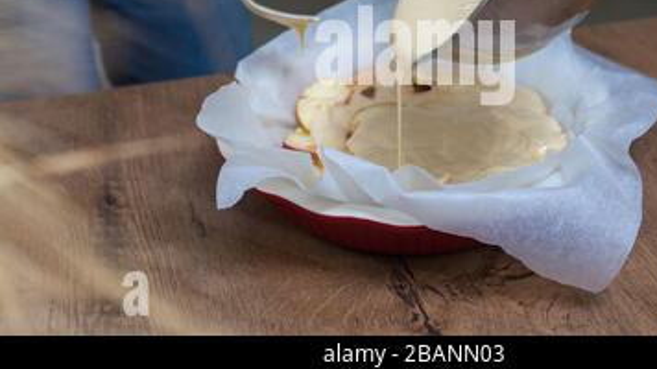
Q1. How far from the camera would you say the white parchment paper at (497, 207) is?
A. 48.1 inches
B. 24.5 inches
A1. A.

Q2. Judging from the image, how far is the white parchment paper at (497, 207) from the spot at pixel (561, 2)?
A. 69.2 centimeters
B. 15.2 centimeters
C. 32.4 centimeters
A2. B.

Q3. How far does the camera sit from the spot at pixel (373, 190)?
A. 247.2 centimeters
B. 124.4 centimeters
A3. B.

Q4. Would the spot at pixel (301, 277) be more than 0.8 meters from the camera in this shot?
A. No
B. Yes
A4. B.

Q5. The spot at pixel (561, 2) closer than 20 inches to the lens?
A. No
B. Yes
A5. A.

